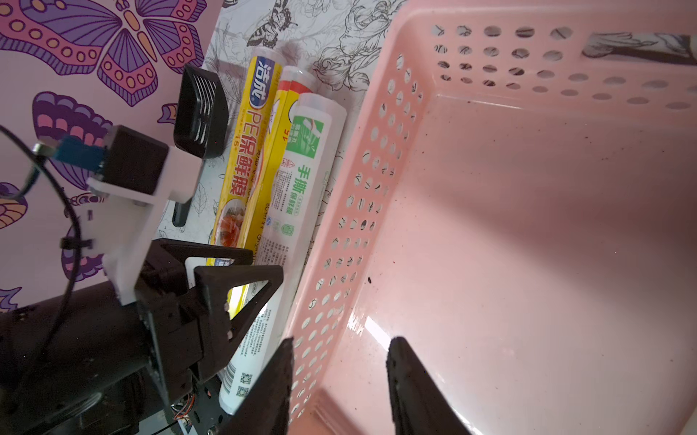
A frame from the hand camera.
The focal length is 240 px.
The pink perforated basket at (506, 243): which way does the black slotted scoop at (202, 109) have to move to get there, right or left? right
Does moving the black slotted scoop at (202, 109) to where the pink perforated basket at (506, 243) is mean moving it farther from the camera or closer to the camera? closer
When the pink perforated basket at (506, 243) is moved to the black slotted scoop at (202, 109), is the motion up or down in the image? up
